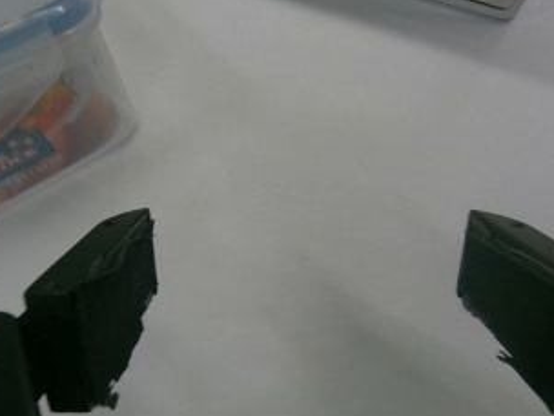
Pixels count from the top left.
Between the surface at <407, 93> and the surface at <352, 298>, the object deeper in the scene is the surface at <407, 93>.
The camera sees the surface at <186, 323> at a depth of 0.14 m.
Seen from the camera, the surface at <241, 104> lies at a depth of 0.19 m.
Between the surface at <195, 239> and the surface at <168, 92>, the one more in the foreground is the surface at <195, 239>.
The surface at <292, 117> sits 0.19 m from the camera.
